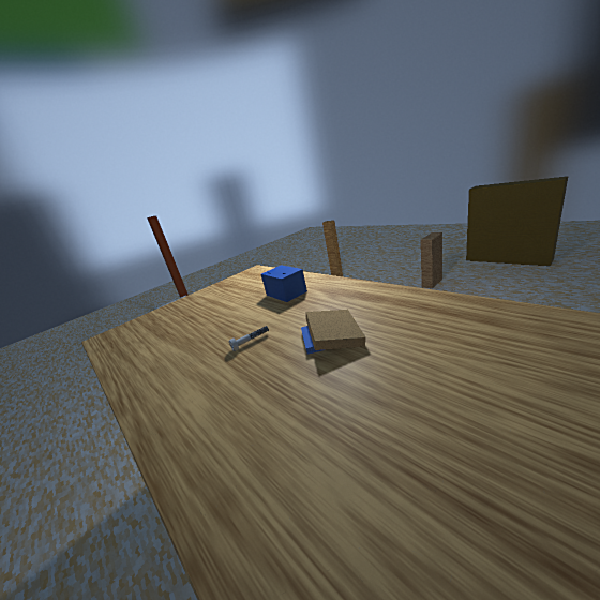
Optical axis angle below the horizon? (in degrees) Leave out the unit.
24

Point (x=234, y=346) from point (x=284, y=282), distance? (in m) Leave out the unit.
0.28

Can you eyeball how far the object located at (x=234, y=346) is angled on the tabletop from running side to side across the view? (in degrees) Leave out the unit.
34

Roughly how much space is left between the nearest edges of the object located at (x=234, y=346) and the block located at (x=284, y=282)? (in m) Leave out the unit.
0.17

